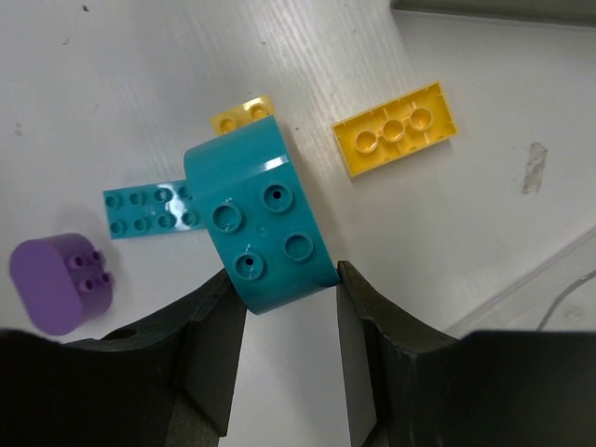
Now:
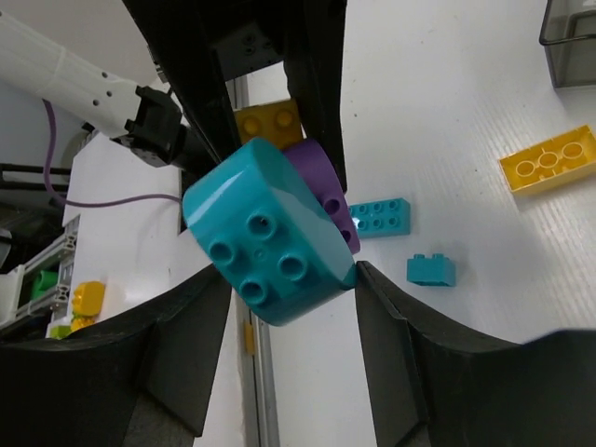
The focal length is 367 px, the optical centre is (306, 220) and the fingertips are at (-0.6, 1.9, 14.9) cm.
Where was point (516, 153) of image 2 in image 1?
[353, 115]
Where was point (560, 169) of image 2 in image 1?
[406, 144]
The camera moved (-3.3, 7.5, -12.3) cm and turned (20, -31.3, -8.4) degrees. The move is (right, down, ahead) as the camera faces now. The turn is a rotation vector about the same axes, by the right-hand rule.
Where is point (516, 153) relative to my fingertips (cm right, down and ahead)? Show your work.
Same point in image 1: (353, 115)
Lens distortion: small
Without the rotation = (353, 115) rotated by (-20, 31.3, 8.4) degrees = (603, 266)
Shift in y = 266 - 153 = 113 px
Pixels from centre = 266 - 220 = 46 px
Depth = (focal length * move down - pixels from centre * move ahead) / shift = (367 * 7.5 - 46 * (-12.3)) / 113 = (2752.5 - (-565.8)) / 113 = 3318.3 / 113 = 29.4 cm
Right of the camera: about 17.0 cm
Down from the camera: about -5.5 cm
Offset = (right, down, depth) - fingertips = (17.0, -5.5, 29.4) - (-0.6, 1.9, 14.9) = (17.6, -7.4, 14.5) cm
Is that point where the fingertips would close? no
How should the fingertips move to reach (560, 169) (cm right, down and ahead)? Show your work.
Same point in image 1: (406, 144)
Lens distortion: small
Without the rotation = (406, 144) rotated by (-20, 31.3, 8.4) degrees = (698, 314)
Shift in y = 314 - 169 = 145 px
Pixels from centre = 314 - 220 = 94 px
Depth = (focal length * move down - pixels from centre * move ahead) / shift = (367 * 7.5 - 94 * (-12.3)) / 145 = (2752.5 - (-1156.2)) / 145 = 3908.7 / 145 = 27.0 cm
Right of the camera: about 19.0 cm
Down from the camera: about -3.9 cm
Offset = (right, down, depth) - fingertips = (19.0, -3.9, 27.0) - (-0.6, 1.9, 14.9) = (19.6, -5.8, 12.1) cm
Is that point where the fingertips would close? no
